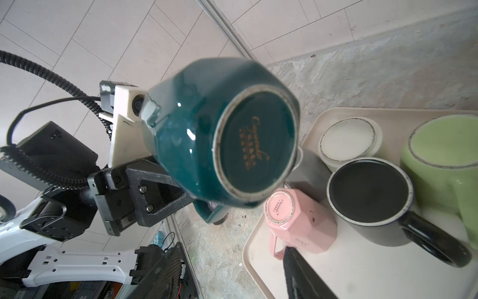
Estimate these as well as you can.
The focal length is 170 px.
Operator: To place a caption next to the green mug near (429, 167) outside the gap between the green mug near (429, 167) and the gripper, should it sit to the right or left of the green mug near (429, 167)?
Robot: Right
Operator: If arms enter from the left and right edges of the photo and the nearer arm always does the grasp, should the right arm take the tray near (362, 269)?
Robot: Yes
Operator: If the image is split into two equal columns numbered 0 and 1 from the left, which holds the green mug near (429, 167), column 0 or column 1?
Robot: Column 1
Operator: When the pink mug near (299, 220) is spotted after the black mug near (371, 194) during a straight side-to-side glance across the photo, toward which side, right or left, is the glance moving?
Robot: Left
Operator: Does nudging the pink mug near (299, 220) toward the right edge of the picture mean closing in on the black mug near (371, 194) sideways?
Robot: Yes
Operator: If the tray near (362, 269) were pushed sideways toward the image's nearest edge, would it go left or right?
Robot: Right
